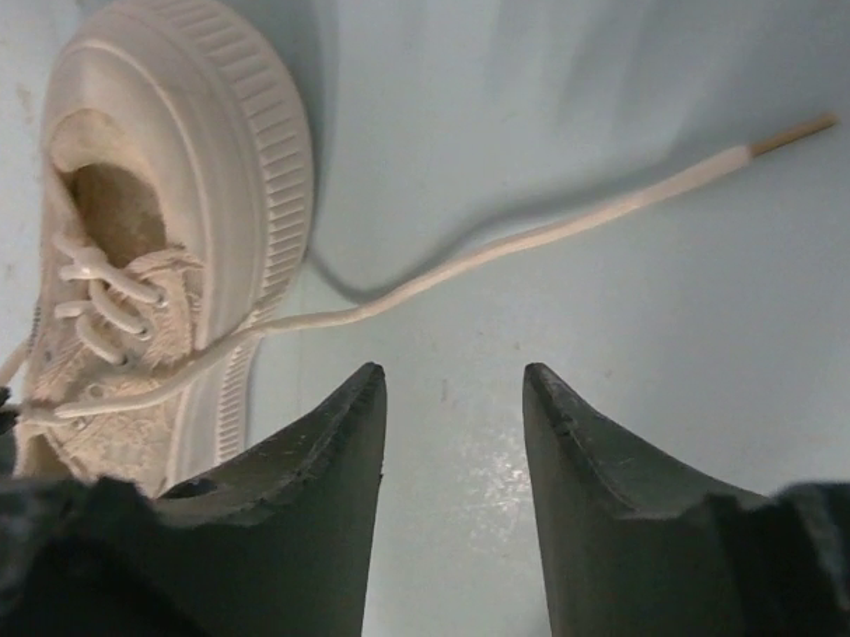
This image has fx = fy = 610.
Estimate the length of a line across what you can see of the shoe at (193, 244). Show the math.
Real span ≈ 9.1 cm
Edges: (41, 232), (302, 254)
Apparent span = √((302 − 41)² + (254 − 232)²) = 262 px
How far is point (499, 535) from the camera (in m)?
0.24
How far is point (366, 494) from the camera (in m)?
0.13
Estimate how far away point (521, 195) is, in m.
0.18
